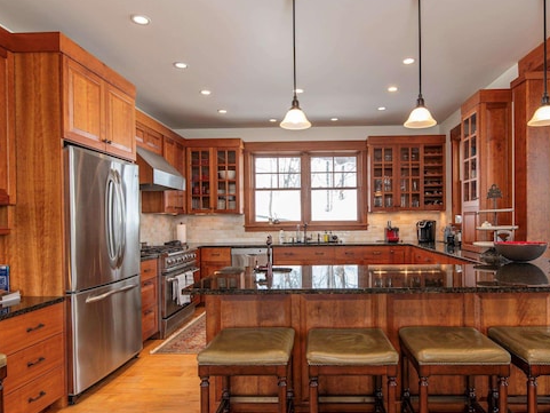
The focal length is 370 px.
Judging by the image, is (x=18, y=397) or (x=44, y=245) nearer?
(x=18, y=397)

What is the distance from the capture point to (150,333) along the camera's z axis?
13.1 ft

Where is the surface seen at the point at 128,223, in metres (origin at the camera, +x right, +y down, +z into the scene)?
(-1.27, 0.15, 3.37)

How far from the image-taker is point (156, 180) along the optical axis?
422 centimetres

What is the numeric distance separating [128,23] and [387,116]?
368 cm

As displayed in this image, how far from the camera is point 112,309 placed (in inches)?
122

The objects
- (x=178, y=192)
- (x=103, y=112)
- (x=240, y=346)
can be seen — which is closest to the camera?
(x=240, y=346)

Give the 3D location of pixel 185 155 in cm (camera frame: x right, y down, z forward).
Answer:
(-137, -79, 593)

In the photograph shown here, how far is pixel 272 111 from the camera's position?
17.0 ft

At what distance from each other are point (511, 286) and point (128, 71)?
3748mm

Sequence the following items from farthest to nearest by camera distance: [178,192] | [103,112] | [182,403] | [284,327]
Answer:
[178,192], [103,112], [182,403], [284,327]

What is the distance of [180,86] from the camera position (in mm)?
4218

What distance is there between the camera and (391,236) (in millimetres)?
5586

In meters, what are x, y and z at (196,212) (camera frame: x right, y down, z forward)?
(-1.21, 0.09, 5.88)

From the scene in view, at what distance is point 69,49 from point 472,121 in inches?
148

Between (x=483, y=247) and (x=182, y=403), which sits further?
(x=483, y=247)

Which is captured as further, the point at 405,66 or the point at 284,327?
the point at 405,66

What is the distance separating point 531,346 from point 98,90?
3.37 meters

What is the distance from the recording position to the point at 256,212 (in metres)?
6.18

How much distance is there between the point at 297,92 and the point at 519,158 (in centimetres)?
244

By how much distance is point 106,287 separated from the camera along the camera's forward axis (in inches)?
120

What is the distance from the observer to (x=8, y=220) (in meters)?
2.72

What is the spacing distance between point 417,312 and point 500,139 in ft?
8.26
